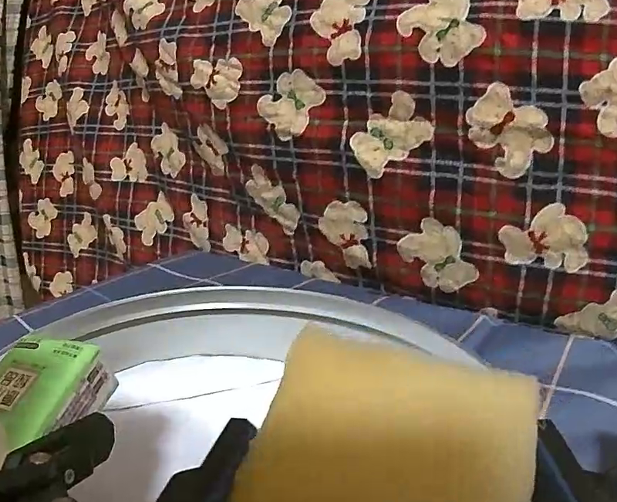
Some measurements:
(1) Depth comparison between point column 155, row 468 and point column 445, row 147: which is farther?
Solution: I think point column 445, row 147.
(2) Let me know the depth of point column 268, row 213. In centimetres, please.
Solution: About 53.9cm.
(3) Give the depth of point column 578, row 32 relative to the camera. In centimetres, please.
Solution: Point column 578, row 32 sits about 29.3cm away.
